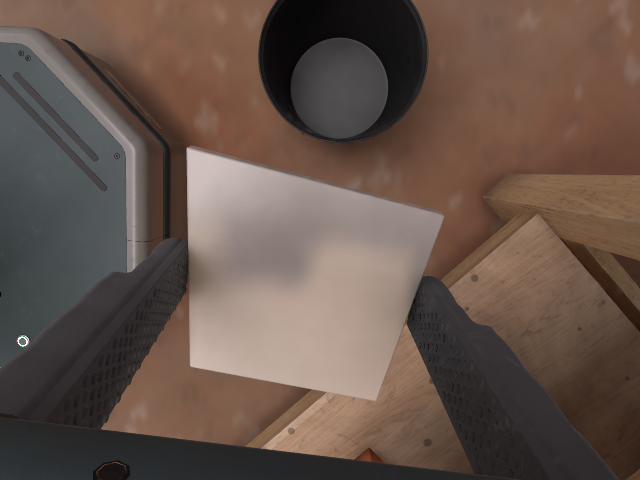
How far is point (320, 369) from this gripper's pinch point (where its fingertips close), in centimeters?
3.9

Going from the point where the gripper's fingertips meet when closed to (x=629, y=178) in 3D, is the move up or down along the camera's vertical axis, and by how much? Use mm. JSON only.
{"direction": "up", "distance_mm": 91}

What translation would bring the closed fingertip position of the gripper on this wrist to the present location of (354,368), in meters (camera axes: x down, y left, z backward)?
(0.038, -0.023, -0.004)

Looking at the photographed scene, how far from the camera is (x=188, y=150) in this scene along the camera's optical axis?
18.2 centimetres

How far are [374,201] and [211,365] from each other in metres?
0.100

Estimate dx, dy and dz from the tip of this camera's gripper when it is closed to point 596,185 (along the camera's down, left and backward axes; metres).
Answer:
(-0.089, -0.363, -0.406)

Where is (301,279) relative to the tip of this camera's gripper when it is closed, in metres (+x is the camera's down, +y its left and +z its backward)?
(-0.002, 0.000, 0.009)

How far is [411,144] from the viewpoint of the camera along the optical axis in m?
0.953

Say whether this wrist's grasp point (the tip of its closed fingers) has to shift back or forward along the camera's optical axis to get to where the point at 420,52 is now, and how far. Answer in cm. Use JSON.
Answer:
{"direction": "forward", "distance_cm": 48.3}

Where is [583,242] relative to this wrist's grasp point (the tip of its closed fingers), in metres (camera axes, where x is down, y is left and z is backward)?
(-0.015, -0.370, -0.450)

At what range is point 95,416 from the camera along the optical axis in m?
0.115

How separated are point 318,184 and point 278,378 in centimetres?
8.9

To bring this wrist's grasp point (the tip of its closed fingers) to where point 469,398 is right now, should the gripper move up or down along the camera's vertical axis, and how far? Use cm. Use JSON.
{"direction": "down", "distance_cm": 2.7}

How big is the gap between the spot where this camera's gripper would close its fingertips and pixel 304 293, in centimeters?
0.8

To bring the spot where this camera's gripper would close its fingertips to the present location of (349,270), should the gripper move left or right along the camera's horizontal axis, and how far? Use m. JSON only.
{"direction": "right", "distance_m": 0.020}

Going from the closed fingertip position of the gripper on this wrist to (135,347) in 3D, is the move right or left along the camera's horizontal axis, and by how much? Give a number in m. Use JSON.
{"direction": "left", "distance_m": 0.047}

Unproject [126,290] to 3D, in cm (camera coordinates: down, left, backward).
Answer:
(1.5, 5.8, -14.2)

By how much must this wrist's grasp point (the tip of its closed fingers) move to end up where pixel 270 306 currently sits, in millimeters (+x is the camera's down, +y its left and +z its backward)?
(9, 13, 5)

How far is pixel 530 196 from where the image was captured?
759 millimetres

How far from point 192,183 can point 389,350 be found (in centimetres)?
10.9
